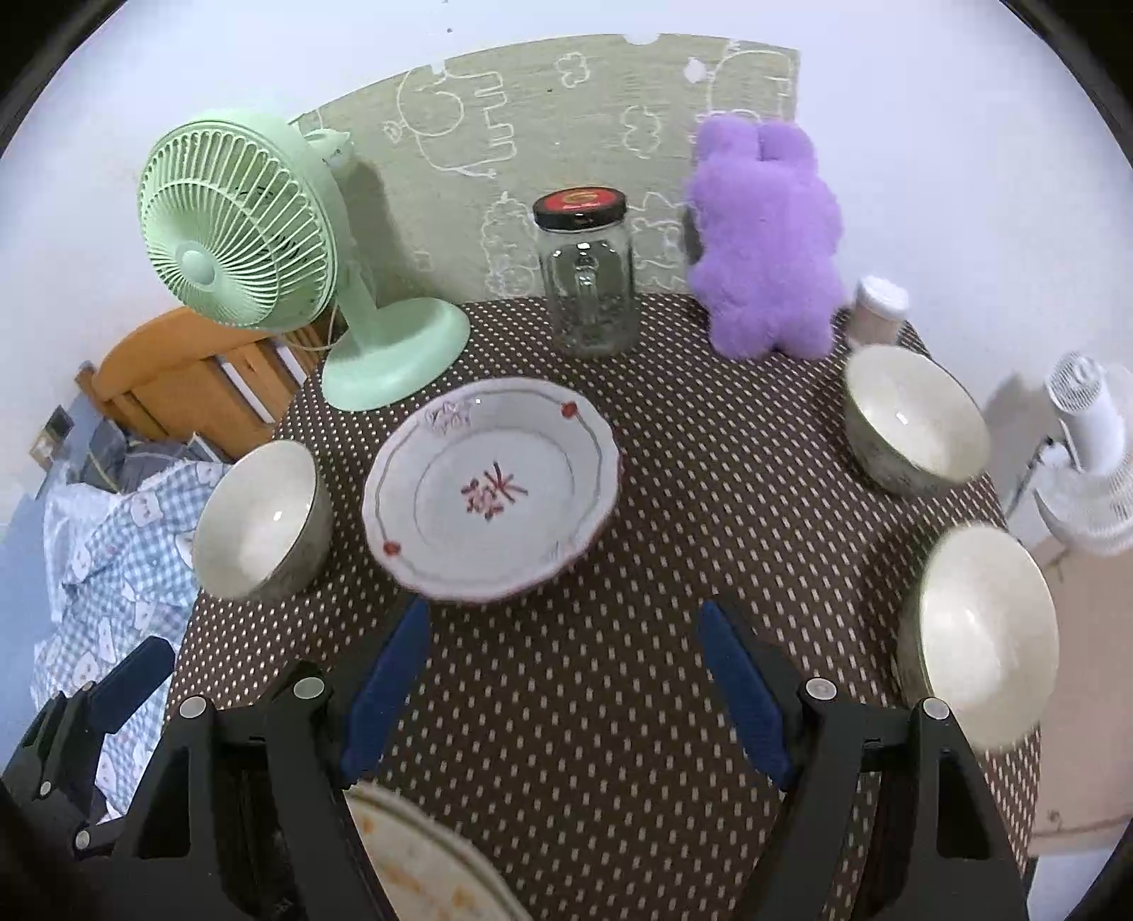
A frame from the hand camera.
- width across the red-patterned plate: 16.9 centimetres
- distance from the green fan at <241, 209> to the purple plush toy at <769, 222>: 36.9 centimetres
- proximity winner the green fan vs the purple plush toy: the green fan
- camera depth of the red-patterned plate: 30.1 centimetres
